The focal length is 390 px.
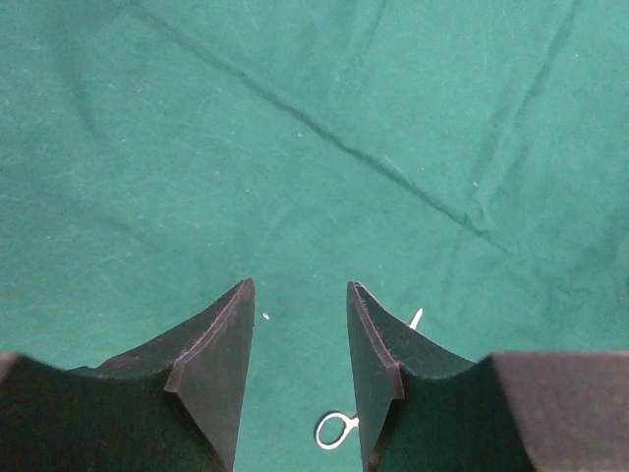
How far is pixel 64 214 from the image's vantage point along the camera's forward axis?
0.235m

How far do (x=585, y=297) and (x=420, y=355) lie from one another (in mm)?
337

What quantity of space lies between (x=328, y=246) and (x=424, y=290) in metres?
0.084

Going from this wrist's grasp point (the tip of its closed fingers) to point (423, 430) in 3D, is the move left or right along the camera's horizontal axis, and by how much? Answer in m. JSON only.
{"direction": "right", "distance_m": 0.022}

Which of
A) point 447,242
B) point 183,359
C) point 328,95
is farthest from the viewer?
point 447,242

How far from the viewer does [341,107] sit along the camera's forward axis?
27.3 centimetres

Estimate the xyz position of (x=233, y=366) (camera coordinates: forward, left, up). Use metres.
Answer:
(0.115, 0.025, -0.038)

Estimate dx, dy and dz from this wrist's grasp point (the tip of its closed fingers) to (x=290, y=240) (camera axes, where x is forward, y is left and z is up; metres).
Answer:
(0.121, 0.012, 0.019)

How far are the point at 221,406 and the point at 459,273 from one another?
0.246 m

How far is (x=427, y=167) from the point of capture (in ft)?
0.956

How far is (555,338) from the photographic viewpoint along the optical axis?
33.1 cm

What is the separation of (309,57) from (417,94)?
8.5 centimetres

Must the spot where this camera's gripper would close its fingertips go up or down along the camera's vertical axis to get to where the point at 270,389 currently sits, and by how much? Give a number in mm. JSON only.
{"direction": "down", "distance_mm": 87}

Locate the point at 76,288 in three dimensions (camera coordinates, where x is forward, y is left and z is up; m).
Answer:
(0.240, 0.152, -0.030)

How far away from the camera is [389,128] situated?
0.926ft

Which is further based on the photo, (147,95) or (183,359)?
(147,95)

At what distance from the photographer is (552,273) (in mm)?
325

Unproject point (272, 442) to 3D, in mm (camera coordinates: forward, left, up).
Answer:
(278, 33, -146)

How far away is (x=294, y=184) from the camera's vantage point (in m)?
0.268

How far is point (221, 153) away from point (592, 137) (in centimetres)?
30.9

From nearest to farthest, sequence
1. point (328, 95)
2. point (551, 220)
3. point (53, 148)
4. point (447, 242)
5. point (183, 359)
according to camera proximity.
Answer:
point (183, 359) → point (53, 148) → point (328, 95) → point (447, 242) → point (551, 220)

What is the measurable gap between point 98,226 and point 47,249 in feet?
0.106

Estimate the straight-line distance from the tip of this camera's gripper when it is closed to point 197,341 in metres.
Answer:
0.065

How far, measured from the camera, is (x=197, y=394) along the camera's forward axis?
8.2 cm

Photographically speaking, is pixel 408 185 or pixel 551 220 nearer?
pixel 408 185

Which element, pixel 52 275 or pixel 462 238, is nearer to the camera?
pixel 52 275

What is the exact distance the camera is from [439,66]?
0.947 ft
